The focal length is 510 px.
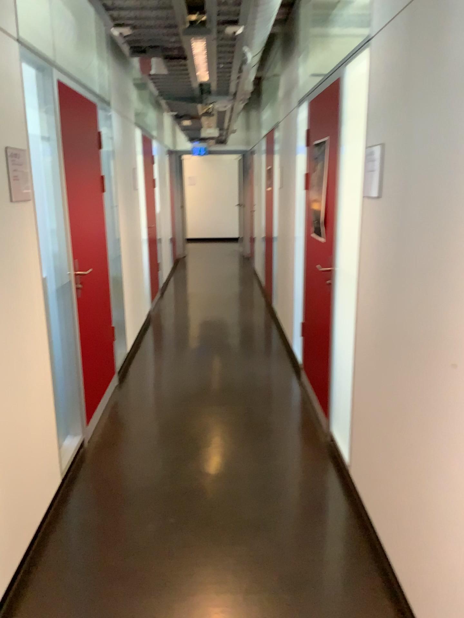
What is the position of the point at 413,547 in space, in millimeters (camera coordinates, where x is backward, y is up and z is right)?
(-1736, -834, 618)

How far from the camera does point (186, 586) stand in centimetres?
205

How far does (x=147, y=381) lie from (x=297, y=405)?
125cm

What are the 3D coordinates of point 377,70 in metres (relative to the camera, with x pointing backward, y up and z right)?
(-2.07, 0.94, 0.59)

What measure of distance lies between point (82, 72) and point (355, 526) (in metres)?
3.39

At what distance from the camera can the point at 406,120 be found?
1.75 meters

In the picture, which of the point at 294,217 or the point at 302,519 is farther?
the point at 294,217

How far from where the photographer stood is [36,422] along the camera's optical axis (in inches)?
89.4

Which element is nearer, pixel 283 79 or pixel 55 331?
pixel 55 331

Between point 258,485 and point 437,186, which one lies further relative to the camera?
point 258,485

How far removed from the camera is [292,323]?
4.43 metres

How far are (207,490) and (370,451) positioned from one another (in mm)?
913

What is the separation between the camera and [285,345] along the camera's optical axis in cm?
492

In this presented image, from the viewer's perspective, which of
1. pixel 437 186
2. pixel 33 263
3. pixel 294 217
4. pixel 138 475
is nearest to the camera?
pixel 437 186

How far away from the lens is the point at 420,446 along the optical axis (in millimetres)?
1649

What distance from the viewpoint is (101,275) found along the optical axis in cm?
378

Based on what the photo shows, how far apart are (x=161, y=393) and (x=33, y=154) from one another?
2.13 m

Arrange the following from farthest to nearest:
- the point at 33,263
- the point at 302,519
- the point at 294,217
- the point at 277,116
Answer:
the point at 277,116 → the point at 294,217 → the point at 302,519 → the point at 33,263

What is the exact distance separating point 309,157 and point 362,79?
3.61 feet

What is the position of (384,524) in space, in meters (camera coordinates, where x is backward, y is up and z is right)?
(-2.01, -0.87, 0.60)

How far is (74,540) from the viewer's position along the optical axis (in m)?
2.30

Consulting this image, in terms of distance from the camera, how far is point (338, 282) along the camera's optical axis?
2.71 m

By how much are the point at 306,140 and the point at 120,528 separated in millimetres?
2538
